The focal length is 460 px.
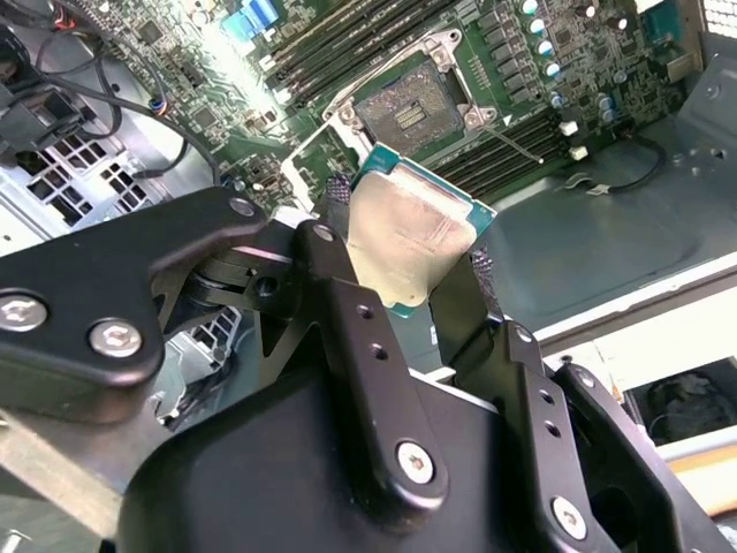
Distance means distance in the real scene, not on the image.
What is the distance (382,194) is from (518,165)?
0.223m

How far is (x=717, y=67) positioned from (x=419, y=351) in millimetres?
222

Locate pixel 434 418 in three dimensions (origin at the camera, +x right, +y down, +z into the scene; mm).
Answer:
(12, 26, 82)

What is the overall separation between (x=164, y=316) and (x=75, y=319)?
0.028 metres

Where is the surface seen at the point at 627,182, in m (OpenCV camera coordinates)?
(0.163, -0.057, 0.284)

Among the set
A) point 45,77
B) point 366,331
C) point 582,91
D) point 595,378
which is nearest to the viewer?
point 366,331

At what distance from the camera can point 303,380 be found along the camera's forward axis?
0.075m

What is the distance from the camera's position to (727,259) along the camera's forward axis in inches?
7.77

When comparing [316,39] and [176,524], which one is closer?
[176,524]

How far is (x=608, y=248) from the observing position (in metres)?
0.252

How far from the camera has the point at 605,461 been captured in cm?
9.7

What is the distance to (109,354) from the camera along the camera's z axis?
6.0 centimetres

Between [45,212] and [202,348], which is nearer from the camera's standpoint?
[45,212]

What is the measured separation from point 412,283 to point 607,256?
147 millimetres

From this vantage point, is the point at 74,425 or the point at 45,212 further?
the point at 45,212

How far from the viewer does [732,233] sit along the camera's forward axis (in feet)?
0.697

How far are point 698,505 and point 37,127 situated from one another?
31.5cm

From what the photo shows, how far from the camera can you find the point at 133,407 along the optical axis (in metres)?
0.063

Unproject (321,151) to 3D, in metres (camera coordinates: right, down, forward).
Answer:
(-0.032, -0.088, 0.327)

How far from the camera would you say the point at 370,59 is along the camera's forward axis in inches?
11.36

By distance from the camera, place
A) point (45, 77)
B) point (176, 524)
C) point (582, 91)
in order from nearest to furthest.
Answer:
1. point (176, 524)
2. point (45, 77)
3. point (582, 91)

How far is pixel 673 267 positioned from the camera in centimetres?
21.7

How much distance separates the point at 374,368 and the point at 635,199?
259mm
